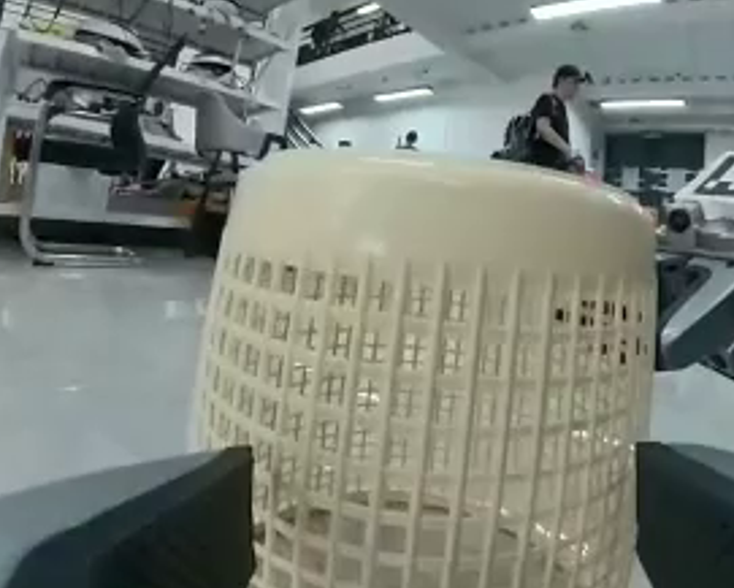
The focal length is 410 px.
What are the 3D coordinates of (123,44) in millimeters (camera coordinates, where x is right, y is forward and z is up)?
(-1402, 1930, 1309)

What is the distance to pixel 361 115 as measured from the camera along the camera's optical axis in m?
6.39

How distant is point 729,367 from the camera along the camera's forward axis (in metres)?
0.22

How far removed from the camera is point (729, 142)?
4583 mm

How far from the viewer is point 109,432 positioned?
415 millimetres

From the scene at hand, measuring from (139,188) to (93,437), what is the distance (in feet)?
9.25

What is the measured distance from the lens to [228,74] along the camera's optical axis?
2.32m

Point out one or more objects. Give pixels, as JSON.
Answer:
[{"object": "wastebasket", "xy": [426, 513]}]

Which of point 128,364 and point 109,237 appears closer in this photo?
point 128,364

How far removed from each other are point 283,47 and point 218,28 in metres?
0.44

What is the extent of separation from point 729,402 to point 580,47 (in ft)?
16.98

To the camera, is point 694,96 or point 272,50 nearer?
point 272,50

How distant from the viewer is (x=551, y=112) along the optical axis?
8.593 feet

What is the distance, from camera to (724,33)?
110.48 inches

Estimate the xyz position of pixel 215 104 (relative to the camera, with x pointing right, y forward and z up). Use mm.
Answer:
(-691, 1688, 811)

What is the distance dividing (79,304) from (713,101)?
23.362 feet

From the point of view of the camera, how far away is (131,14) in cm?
208.7

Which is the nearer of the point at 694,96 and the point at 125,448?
the point at 125,448
